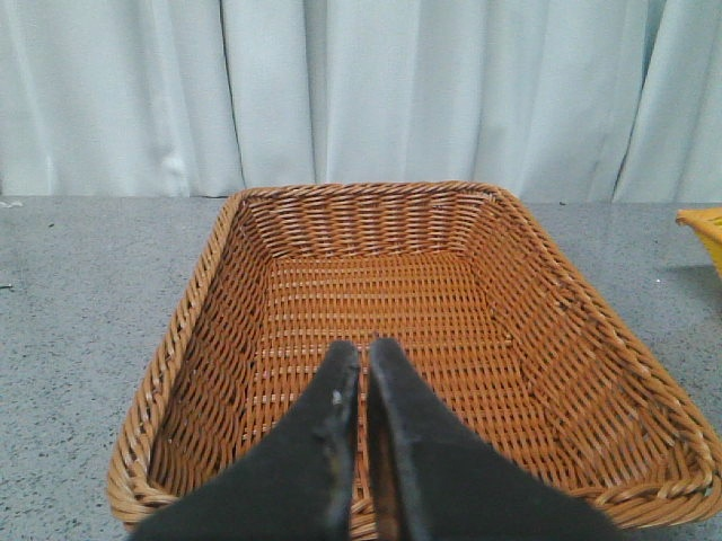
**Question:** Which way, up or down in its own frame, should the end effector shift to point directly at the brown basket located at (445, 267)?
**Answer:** Down.

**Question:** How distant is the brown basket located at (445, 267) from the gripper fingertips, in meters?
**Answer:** 0.360 m.

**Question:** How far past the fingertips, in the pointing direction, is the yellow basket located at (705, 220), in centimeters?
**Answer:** 32.0 cm.

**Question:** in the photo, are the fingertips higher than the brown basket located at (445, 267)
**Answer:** No.

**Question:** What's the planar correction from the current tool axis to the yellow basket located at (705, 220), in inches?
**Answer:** 10.8 in right / 2.5 in down.

